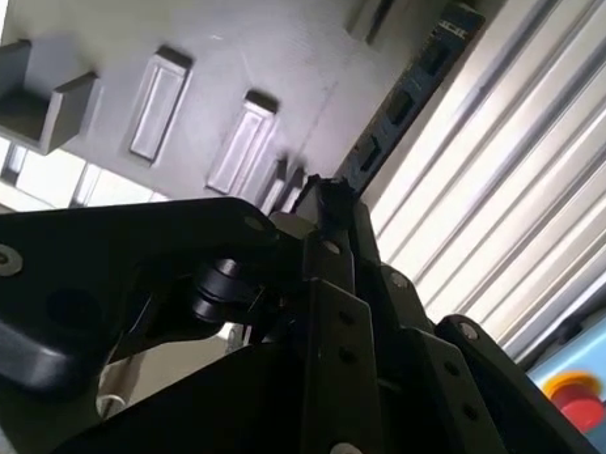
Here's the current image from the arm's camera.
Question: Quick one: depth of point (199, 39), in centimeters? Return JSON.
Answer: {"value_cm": 25}

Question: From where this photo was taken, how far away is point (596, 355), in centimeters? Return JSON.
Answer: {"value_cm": 30}

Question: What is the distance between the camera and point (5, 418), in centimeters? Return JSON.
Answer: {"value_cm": 6}

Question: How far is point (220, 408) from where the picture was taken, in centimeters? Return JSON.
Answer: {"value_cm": 7}

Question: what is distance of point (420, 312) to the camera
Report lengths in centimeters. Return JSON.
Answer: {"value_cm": 12}

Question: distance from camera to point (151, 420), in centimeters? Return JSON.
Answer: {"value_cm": 7}

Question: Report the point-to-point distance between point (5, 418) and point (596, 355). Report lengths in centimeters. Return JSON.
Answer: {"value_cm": 33}

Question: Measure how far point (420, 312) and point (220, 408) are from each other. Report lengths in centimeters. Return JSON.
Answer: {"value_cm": 6}

